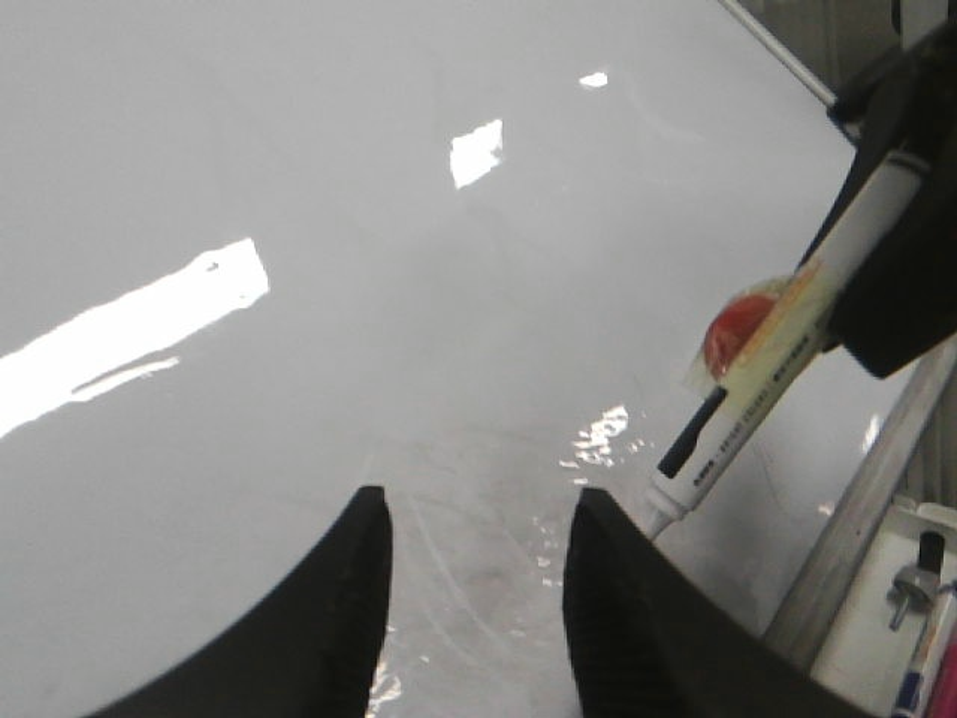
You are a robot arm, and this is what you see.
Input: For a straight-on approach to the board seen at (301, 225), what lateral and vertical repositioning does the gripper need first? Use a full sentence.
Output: The horizontal and vertical correction to target the board seen at (301, 225) is 72mm left and 4mm up.
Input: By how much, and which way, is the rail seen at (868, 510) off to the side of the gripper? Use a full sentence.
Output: In the left-right direction, the rail seen at (868, 510) is displaced from the claw by 191mm right.
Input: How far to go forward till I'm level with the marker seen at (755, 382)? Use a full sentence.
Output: The remaining forward travel before the fingers are even with the marker seen at (755, 382) is 81mm.
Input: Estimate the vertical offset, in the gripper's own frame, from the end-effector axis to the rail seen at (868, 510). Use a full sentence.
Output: The up/down move of the end effector in its own frame that lines it up with the rail seen at (868, 510) is 137mm down.
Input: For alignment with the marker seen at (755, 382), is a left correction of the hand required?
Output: Nope
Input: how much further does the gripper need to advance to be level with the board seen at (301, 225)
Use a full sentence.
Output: To be level with the board seen at (301, 225), the gripper must still advance 211mm.
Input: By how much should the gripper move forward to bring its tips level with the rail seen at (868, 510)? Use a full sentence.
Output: In the gripper's forward direction, the gap from the tips to the rail seen at (868, 510) measures 207mm.
